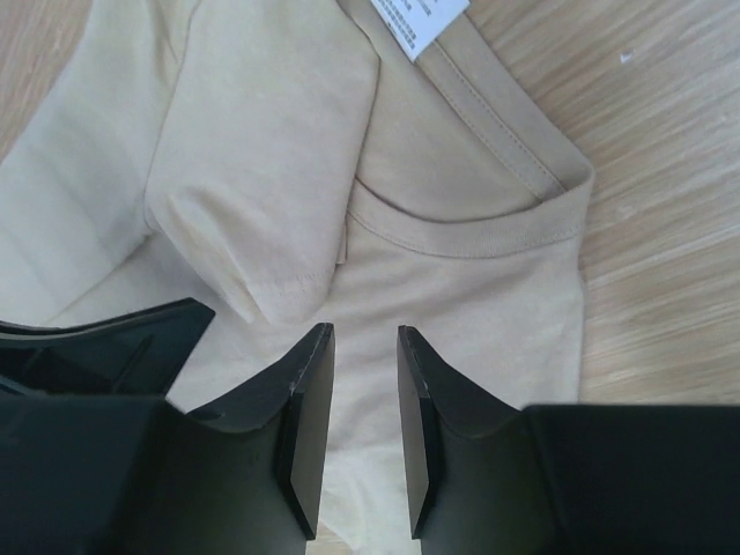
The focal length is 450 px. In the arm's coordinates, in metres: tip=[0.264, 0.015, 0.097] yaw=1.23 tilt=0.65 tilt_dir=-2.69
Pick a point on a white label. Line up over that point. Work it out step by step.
White label: at (414, 22)
Where the gripper would land: (447, 251)
Offset right in the picture ≈ -0.018 m
Offset up in the picture ≈ 0.095 m
Picture right, in the arm's axes = (cos(yaw), sin(yaw)) = (cos(1.23), sin(1.23)) = (0.334, 0.942)
Picture up, in the arm's axes = (-sin(yaw), cos(yaw)) = (-0.942, 0.334)
Move = offset right × picture right + offset up × picture up = -0.018 × (0.334, 0.942) + 0.095 × (-0.942, 0.334) = (-0.096, 0.015) m
New position = tip + move = (0.264, 0.015) + (-0.096, 0.015) = (0.168, 0.030) m
Length of the move = √((-0.096)² + 0.015²) = 0.097 m
Lined up before the move (within 0.02 m)? 0.097 ≥ 0.02, so no
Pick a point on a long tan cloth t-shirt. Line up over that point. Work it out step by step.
Long tan cloth t-shirt: at (252, 158)
Where the gripper would land: (447, 251)
Offset right in the picture ≈ -0.111 m
Offset up in the picture ≈ 0.034 m
Picture right, in the arm's axes = (cos(yaw), sin(yaw)) = (cos(1.23), sin(1.23)) = (0.334, 0.942)
Picture up, in the arm's axes = (-sin(yaw), cos(yaw)) = (-0.942, 0.334)
Move = offset right × picture right + offset up × picture up = -0.111 × (0.334, 0.942) + 0.034 × (-0.942, 0.334) = (-0.069, -0.093) m
New position = tip + move = (0.264, 0.015) + (-0.069, -0.093) = (0.195, -0.078) m
Length of the move = √((-0.069)² + (-0.093)²) = 0.116 m
Lined up before the move (within 0.02 m)? 0.116 ≥ 0.02, so no
